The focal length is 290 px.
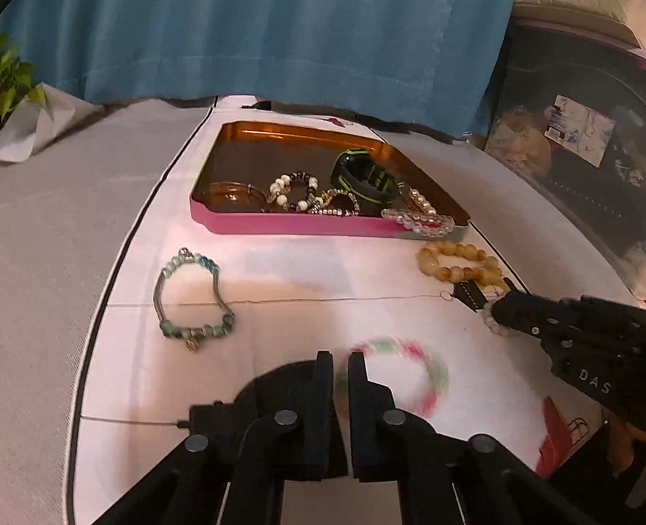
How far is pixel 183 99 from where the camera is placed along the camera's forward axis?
0.473 metres

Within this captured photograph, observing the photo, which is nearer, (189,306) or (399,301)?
(189,306)

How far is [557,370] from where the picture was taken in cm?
10.6

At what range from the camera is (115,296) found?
0.136 metres

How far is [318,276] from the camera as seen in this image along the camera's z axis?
0.588 ft

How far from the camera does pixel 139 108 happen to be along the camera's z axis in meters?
0.467

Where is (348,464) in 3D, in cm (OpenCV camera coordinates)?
(0.9, 8.0, 9.6)

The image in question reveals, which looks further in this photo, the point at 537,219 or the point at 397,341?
the point at 537,219

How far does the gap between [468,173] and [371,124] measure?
242 mm

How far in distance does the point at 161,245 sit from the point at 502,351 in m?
0.238

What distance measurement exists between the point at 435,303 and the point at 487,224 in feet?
0.618

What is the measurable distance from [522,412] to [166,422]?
184 mm

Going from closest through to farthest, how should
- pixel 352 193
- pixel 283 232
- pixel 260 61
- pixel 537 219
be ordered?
pixel 283 232, pixel 352 193, pixel 537 219, pixel 260 61

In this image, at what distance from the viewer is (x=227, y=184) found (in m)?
0.238

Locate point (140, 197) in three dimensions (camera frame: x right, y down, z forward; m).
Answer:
(-0.164, -0.061, 0.219)

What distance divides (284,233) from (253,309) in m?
0.072

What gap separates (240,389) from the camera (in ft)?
0.376

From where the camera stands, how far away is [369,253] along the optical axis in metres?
0.208

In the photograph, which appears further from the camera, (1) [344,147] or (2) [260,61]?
(2) [260,61]

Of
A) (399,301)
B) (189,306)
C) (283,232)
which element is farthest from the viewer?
(283,232)

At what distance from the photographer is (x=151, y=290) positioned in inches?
5.74

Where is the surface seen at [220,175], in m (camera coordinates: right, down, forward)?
(-0.102, -0.087, 0.266)

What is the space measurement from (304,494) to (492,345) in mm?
144
